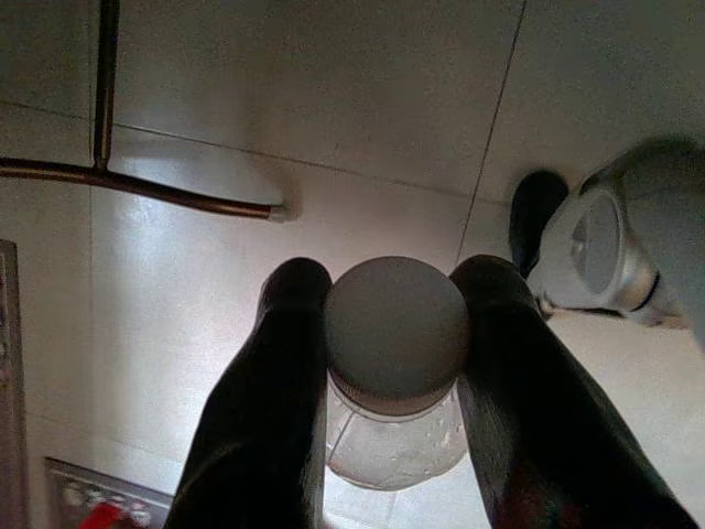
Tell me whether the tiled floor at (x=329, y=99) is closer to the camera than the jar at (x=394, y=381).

No

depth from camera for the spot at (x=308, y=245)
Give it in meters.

0.660

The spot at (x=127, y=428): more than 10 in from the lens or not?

Yes

